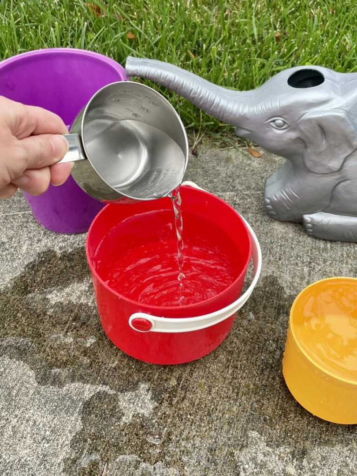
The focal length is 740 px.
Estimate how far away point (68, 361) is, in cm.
66.2
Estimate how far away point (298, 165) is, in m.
0.724
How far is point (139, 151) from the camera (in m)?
0.649
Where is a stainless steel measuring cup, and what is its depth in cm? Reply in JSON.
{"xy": [127, 144], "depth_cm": 64.4}
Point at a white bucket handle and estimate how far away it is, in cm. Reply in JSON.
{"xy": [206, 318], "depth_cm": 57.8}
